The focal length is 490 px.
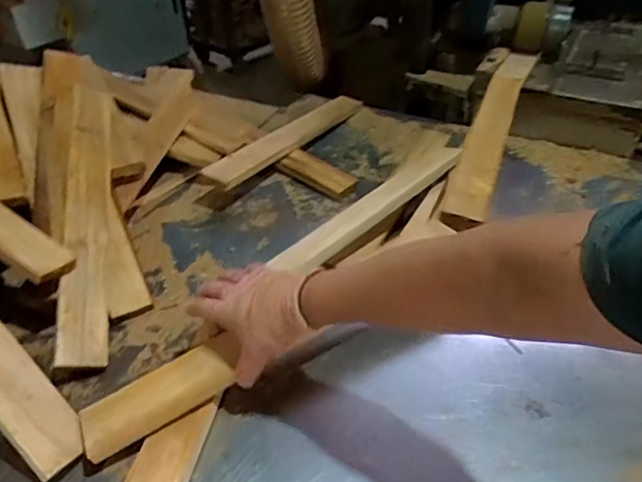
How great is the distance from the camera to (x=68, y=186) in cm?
77.5

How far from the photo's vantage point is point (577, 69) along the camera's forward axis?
3.919 feet

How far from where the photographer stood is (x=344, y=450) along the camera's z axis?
550 millimetres

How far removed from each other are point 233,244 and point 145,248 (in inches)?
5.76

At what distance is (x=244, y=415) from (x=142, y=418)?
0.114m

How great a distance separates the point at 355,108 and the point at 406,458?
951 millimetres

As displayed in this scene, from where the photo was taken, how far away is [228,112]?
3.820ft

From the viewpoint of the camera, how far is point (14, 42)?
82.58 inches

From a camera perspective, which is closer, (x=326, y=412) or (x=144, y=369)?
(x=326, y=412)

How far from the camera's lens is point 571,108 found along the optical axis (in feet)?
3.561

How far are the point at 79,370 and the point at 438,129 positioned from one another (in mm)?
909

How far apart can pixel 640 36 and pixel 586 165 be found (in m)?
0.591

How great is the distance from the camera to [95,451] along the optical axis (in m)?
0.520

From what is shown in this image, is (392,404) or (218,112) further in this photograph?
(218,112)

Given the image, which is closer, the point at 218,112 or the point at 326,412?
the point at 326,412

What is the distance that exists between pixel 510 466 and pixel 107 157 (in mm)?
746

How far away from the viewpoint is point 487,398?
0.612 meters

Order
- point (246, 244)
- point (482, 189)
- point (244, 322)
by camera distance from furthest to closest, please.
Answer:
point (246, 244), point (482, 189), point (244, 322)

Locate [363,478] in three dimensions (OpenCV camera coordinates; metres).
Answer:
(0.045, 0.254, 0.527)

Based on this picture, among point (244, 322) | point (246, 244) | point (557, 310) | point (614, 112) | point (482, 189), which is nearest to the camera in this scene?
point (557, 310)

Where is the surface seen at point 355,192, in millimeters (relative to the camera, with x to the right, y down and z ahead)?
(69, -96, 971)

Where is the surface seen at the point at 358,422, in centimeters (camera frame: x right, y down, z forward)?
(4.3, 21.2, 57.4)

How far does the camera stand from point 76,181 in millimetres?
782
